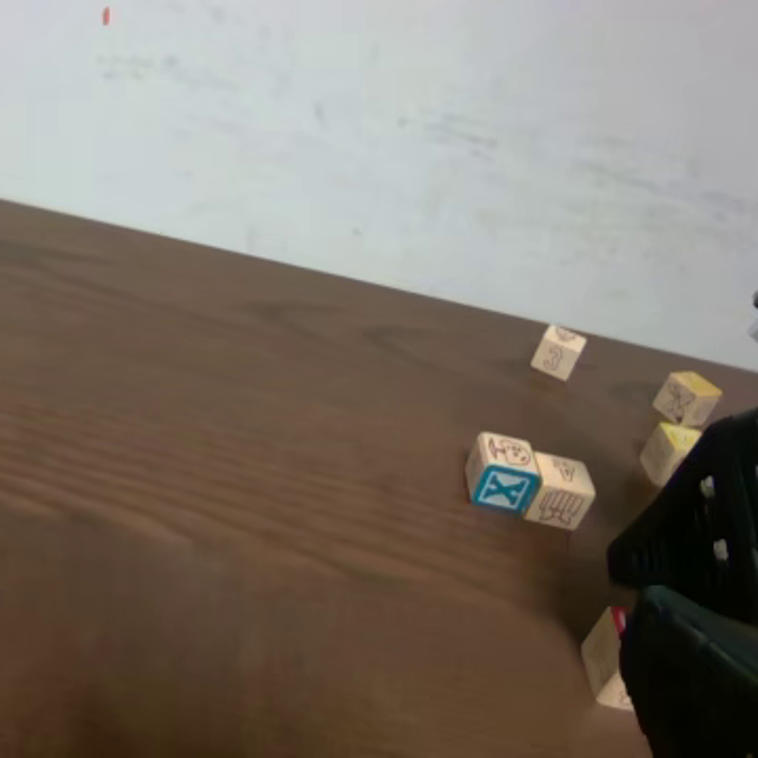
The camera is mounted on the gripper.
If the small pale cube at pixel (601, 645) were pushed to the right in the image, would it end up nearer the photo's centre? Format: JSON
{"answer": "no"}

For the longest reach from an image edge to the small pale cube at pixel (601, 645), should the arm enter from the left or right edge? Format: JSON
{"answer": "left"}

